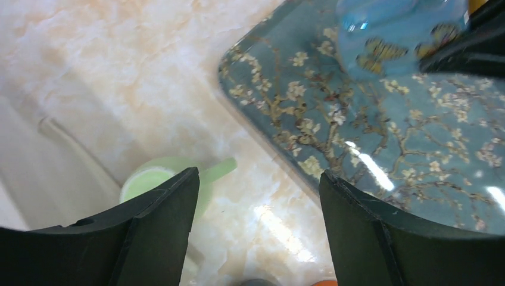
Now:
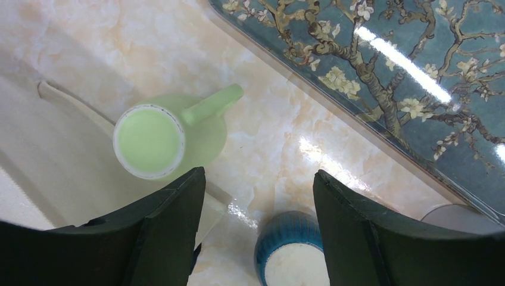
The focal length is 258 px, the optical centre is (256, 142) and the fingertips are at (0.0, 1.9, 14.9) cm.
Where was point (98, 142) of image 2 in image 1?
[86, 184]
